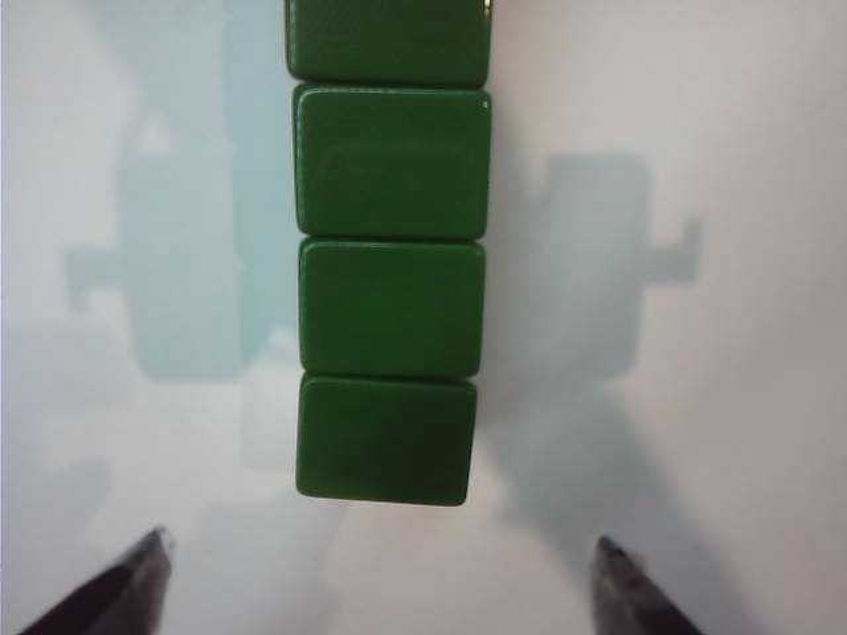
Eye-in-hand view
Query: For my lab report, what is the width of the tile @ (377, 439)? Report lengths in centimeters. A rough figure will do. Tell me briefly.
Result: From the image, the width of the tile @ (377, 439) is estimated at 4 centimeters.
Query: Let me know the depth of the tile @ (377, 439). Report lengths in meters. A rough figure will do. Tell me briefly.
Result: The tile @ (377, 439) lies at roughly 0.15 meters from the camera.
